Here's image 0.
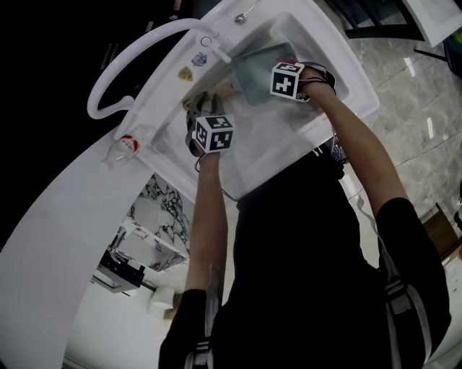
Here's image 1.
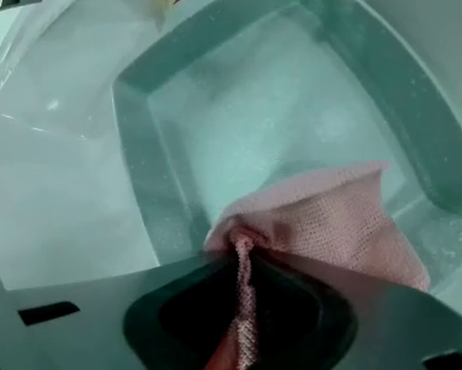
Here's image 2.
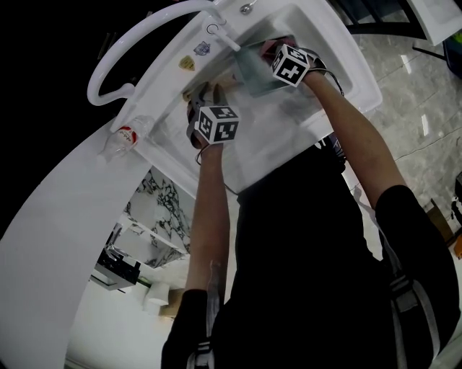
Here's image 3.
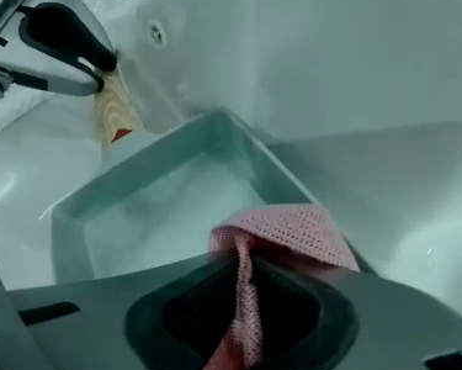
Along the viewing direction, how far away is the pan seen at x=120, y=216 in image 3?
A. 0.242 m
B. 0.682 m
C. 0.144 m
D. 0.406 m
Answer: C
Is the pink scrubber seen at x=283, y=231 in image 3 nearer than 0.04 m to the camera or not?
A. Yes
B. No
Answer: B
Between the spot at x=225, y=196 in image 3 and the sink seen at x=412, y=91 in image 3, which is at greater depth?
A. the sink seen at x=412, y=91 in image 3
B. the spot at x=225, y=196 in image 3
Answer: B
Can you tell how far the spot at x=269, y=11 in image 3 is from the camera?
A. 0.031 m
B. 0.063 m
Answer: B
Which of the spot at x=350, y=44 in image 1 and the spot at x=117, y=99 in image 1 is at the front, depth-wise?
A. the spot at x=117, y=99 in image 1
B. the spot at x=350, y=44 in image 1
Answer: B
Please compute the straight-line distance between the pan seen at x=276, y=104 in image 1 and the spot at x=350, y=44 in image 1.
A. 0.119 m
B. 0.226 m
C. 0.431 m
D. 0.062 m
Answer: D
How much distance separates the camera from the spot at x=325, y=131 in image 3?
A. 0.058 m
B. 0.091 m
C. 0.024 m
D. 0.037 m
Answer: B
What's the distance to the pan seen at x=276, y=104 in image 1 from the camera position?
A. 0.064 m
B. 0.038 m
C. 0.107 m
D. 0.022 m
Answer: C
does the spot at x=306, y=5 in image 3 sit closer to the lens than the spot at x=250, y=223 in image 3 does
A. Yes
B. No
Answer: A
